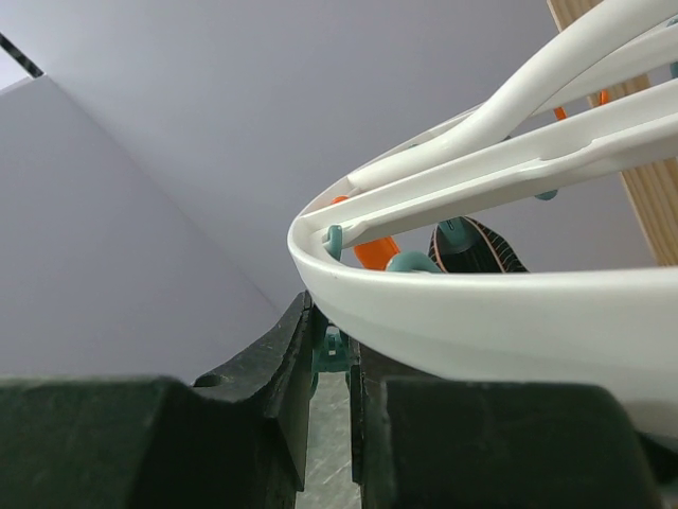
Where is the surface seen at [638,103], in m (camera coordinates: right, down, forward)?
(0.067, -0.034, 0.095)

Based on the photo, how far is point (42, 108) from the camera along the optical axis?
84.5cm

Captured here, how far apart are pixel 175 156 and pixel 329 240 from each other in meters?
0.857

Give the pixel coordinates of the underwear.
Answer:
(487, 252)

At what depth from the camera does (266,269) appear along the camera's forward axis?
1026mm

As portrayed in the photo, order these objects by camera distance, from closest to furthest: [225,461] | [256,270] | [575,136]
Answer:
[225,461], [575,136], [256,270]

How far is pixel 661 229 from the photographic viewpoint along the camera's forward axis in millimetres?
441

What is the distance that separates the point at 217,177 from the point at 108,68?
0.921 ft

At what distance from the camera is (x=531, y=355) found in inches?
2.63

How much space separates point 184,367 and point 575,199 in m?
0.843

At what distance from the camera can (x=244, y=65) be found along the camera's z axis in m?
0.651

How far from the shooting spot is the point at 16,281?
2.489ft

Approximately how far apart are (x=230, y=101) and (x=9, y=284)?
526mm

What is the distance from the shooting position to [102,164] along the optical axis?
0.903 meters

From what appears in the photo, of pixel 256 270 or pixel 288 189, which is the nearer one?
pixel 288 189

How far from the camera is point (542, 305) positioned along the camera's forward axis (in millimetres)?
62

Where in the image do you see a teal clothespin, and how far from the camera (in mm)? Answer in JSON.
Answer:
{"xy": [333, 346], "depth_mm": 134}

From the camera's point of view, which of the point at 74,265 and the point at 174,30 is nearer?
the point at 174,30

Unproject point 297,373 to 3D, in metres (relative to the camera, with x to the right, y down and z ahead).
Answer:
(-0.011, 0.027, 0.091)
